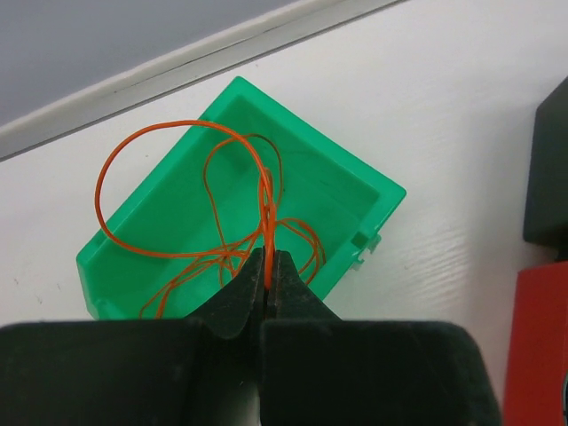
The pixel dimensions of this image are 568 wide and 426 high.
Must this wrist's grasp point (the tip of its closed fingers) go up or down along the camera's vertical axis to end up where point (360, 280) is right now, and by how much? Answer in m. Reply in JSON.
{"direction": "down", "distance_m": 0.028}

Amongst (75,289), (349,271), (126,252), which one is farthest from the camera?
(75,289)

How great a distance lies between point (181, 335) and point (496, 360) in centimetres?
24.3

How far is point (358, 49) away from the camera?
285mm

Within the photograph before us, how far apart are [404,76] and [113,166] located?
0.827 feet

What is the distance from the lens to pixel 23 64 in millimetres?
290

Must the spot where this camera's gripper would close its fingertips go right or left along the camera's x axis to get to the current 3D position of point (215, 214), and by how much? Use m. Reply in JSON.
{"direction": "left", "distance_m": 0.047}

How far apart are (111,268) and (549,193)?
0.867ft

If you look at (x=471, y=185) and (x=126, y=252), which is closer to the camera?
(x=126, y=252)

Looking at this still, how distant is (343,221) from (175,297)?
0.444 feet

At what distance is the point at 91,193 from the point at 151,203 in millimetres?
126

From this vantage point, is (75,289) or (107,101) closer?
(75,289)

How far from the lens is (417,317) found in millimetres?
230

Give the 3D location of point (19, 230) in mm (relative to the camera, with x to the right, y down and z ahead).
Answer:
(-230, 11, 297)

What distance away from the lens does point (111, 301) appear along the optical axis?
8.64 inches

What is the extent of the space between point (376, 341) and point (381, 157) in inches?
9.55

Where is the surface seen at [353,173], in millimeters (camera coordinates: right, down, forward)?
(34, -23, 178)

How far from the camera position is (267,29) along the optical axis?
0.32 metres

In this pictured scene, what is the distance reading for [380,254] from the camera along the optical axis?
9.58 inches

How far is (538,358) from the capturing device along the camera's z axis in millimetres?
178

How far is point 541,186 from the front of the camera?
215 mm

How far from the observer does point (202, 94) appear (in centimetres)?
29.9

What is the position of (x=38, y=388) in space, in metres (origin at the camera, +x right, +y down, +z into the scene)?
(-0.022, 0.015, 0.030)

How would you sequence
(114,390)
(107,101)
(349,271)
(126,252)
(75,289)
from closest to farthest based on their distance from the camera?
1. (114,390)
2. (126,252)
3. (349,271)
4. (75,289)
5. (107,101)

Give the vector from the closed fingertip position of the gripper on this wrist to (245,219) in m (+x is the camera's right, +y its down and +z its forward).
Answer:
(-0.025, -0.015, 0.113)

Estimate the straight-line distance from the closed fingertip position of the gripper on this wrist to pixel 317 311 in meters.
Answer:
0.07
